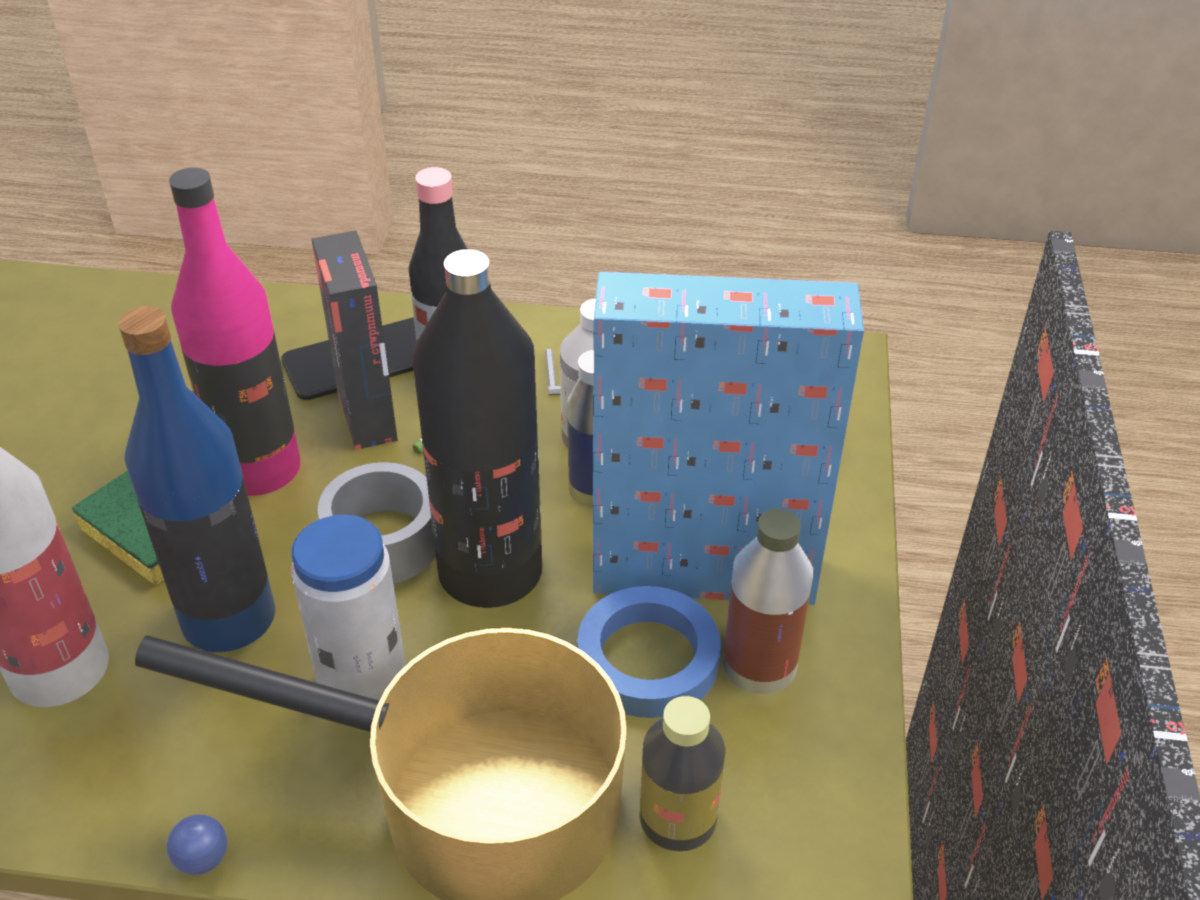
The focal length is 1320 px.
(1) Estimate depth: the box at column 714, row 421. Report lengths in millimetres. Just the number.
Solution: 954
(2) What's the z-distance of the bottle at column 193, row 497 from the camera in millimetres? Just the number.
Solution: 932
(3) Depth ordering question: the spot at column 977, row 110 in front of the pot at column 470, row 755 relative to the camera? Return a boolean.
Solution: false
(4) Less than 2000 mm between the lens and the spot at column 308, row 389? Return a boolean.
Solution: true
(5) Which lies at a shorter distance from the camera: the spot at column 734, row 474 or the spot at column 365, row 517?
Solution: spot at column 734, row 474
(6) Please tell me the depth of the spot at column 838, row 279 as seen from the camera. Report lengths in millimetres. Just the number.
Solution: 2755
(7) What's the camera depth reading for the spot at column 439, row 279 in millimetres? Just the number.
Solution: 1168
